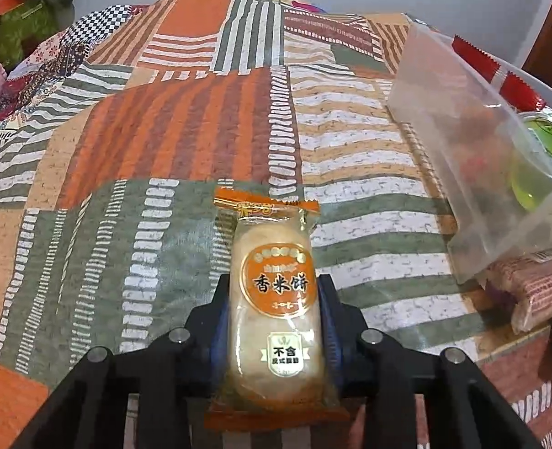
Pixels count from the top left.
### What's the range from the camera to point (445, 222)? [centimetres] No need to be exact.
14 cm

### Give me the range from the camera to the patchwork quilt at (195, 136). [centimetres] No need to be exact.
17 cm

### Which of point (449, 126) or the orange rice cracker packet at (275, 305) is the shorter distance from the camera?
The orange rice cracker packet at (275, 305)

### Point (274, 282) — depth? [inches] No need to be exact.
4 in

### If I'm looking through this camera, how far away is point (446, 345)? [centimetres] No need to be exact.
10 cm

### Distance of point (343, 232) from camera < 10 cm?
No

